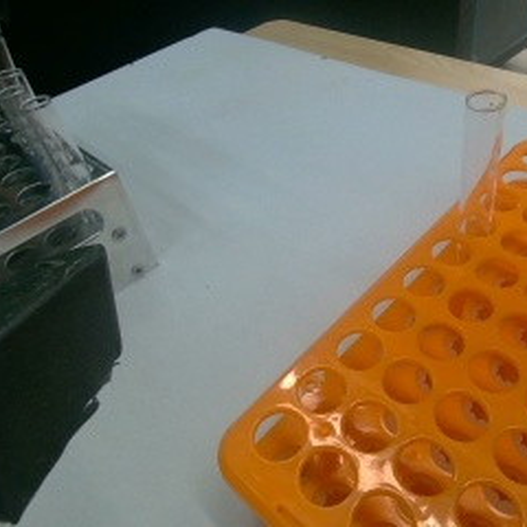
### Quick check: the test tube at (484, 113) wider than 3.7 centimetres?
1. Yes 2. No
2

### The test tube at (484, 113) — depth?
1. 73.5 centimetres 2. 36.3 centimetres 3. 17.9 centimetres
3

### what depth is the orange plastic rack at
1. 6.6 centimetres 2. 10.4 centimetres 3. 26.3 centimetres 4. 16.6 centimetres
4

